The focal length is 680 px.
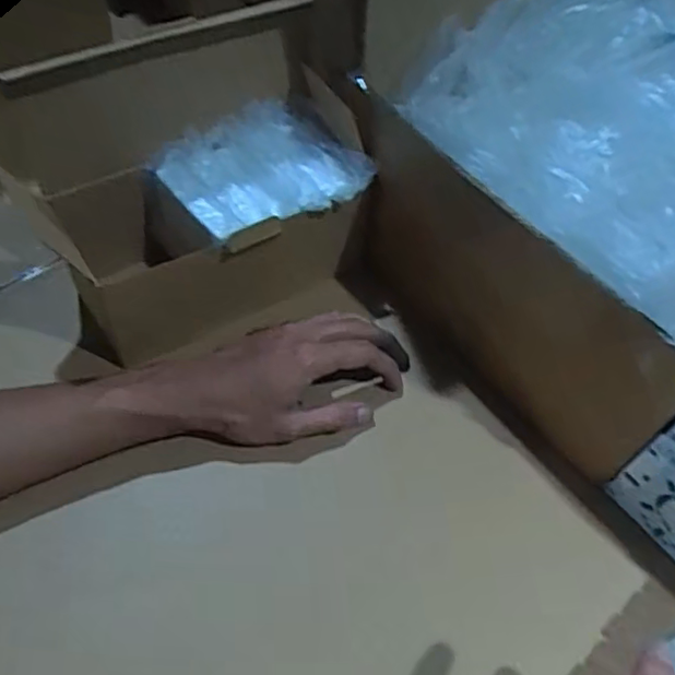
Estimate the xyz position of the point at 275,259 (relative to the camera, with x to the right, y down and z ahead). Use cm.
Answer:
(-4.4, -5.6, 48.7)

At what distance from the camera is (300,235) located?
1.608ft

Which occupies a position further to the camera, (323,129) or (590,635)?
(323,129)

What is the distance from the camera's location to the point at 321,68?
0.485 m

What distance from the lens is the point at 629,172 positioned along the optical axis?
18.04 inches

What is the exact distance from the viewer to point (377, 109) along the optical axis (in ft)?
1.506

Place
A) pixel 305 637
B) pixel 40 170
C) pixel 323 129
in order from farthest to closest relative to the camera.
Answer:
pixel 323 129 → pixel 40 170 → pixel 305 637

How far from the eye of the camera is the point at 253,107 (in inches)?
19.34

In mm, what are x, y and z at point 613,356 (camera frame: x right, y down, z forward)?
(187, 13, 460)

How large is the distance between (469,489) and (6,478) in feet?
0.990

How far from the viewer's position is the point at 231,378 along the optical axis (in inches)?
17.50

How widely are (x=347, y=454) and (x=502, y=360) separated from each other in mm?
144

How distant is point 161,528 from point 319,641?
12.3cm

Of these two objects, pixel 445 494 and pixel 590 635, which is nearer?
pixel 590 635

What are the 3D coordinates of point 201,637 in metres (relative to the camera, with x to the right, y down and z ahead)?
(-0.081, 0.180, 0.404)

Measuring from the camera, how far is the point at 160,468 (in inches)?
18.00

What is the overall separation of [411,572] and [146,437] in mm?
193

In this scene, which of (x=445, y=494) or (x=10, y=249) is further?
(x=10, y=249)

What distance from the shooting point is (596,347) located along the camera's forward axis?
0.461 metres

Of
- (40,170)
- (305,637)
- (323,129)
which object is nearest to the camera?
(305,637)

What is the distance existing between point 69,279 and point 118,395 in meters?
0.135

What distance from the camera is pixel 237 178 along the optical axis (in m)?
0.492

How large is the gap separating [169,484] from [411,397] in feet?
0.599
